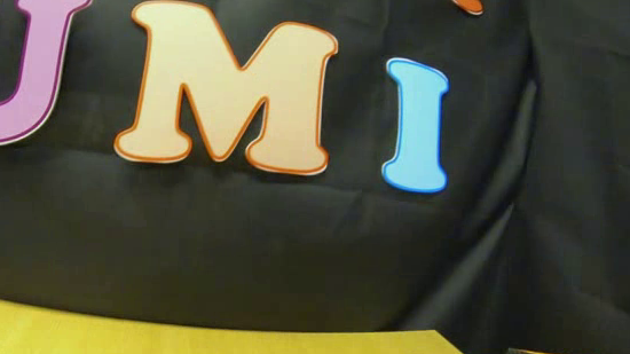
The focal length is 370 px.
[request] How far from pixel (277, 328) is pixel (230, 257)?
A. 43 centimeters B. 22 centimeters
[reply] B.
[request] How far is it from pixel (220, 215) over to pixel (70, 238)?
A. 77 centimeters B. 132 centimeters C. 26 centimeters D. 45 centimeters
[reply] C.
[request] How far away does pixel (272, 312) sit from the point where this was shot?
A. 17 centimeters B. 67 centimeters C. 34 centimeters
[reply] B.
[request] Which of these is closer to the viewer: pixel (474, 259) or pixel (230, 257)?
A. pixel (474, 259) B. pixel (230, 257)
[reply] B.
[request] How much farther from the camera is pixel (370, 158) than pixel (70, 238)?
A. 35 centimeters B. 20 centimeters C. 11 centimeters D. 6 centimeters
[reply] B.
[request] I'm checking: pixel (277, 328) further than 200 centimeters from the camera?
A. Yes B. No
[reply] B.
[request] How far is pixel (474, 259) away from pixel (370, 158)?
A. 45 centimeters B. 14 centimeters C. 25 centimeters
[reply] A.
